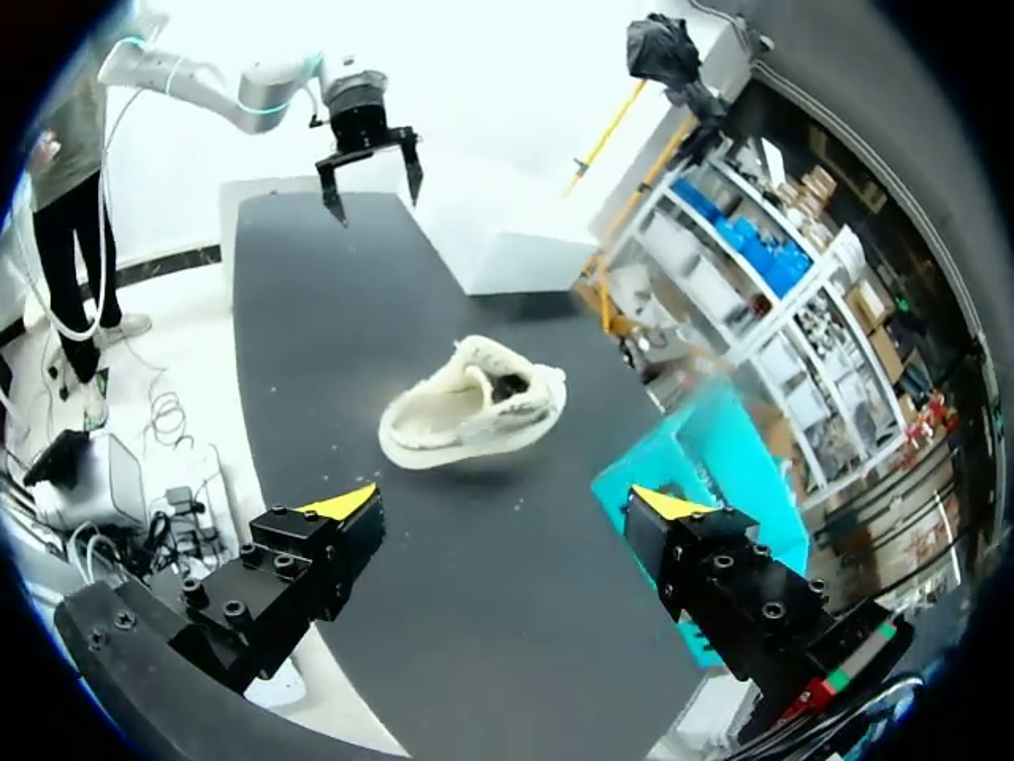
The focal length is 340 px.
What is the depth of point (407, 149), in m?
0.33
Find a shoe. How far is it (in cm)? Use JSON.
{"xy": [491, 403], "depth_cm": 34.7}
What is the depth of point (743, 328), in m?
1.87
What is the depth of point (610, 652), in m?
0.30
